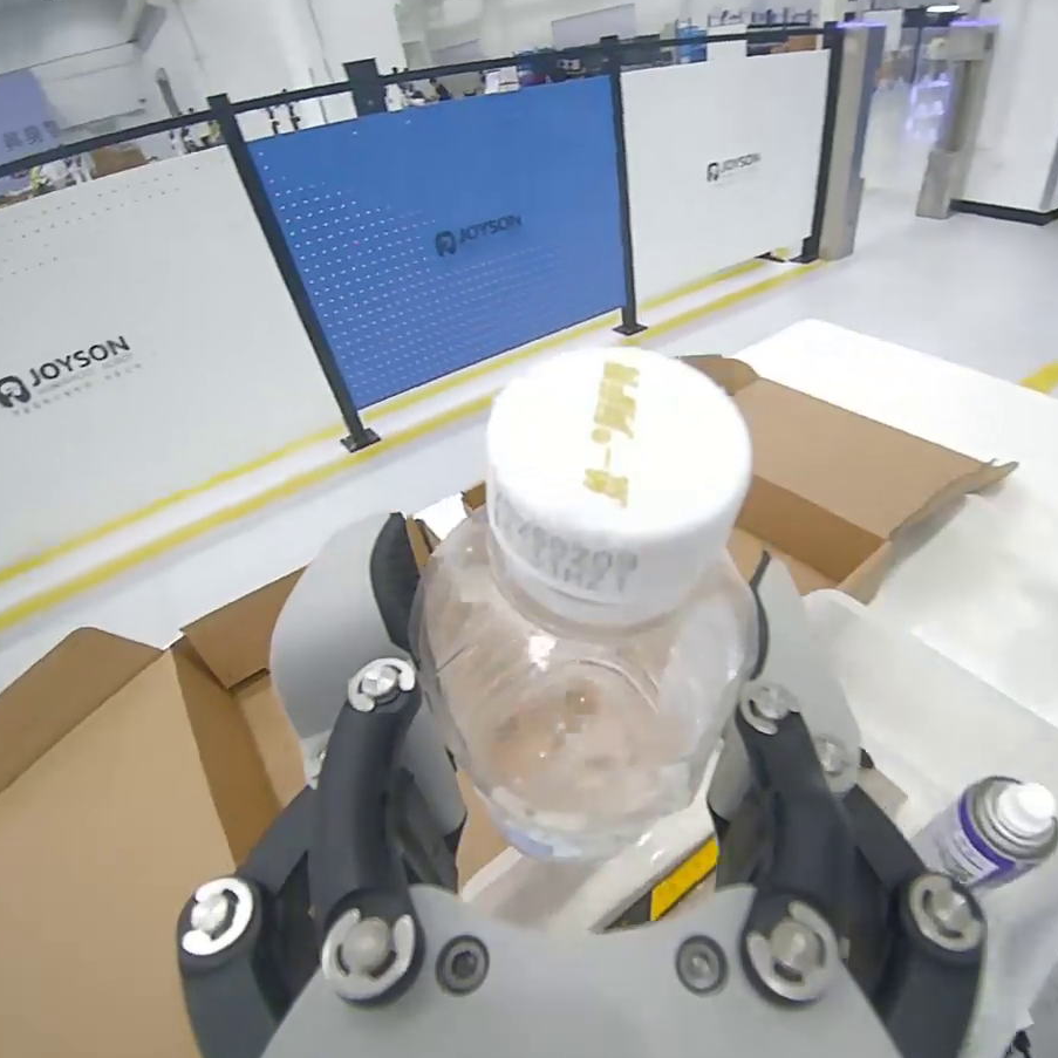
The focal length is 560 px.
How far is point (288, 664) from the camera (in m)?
0.10
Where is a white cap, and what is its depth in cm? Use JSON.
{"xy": [618, 455], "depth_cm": 7.6}
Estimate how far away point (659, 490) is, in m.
0.07
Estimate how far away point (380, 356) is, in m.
2.23
